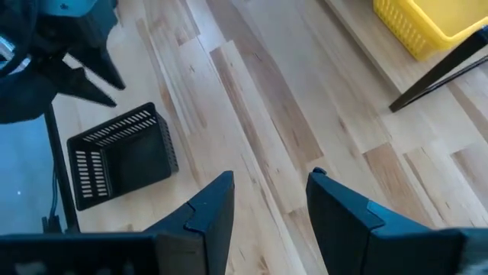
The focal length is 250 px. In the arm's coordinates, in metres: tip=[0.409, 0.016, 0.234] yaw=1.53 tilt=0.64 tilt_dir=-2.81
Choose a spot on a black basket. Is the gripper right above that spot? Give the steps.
Black basket: at (123, 157)
Going straight down, the gripper lands at: (304, 190)
Offset right in the picture ~ -0.291 m
Offset up in the picture ~ 0.054 m
Picture right, in the arm's axes = (cos(yaw), sin(yaw)) = (cos(1.53), sin(1.53)) = (0.041, 0.999)
Picture up, in the arm's axes = (-sin(yaw), cos(yaw)) = (-0.999, 0.041)
Move = offset right * picture right + offset up * picture up = -0.291 * (0.041, 0.999) + 0.054 * (-0.999, 0.041) = (-0.066, -0.288) m
Goal = tip + move = (0.409, 0.016) + (-0.066, -0.288) = (0.343, -0.272) m
Length of the move = sqrt((-0.066)**2 + (-0.288)**2) = 0.295 m
Lined up (within 0.02 m)? 0.295 >= 0.02, so no
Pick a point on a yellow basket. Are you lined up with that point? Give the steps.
Yellow basket: at (431, 24)
Going straight down, the gripper lands at: (304, 190)
Offset right in the picture ~ 0.137 m
Offset up in the picture ~ 0.157 m
Picture right, in the arm's axes = (cos(yaw), sin(yaw)) = (cos(1.53), sin(1.53)) = (0.041, 0.999)
Picture up, in the arm's axes = (-sin(yaw), cos(yaw)) = (-0.999, 0.041)
Move = offset right * picture right + offset up * picture up = 0.137 * (0.041, 0.999) + 0.157 * (-0.999, 0.041) = (-0.151, 0.143) m
Goal = tip + move = (0.409, 0.016) + (-0.151, 0.143) = (0.258, 0.159) m
Length of the move = sqrt((-0.151)**2 + 0.143**2) = 0.208 m
Lined up (within 0.02 m)? 0.208 >= 0.02, so no
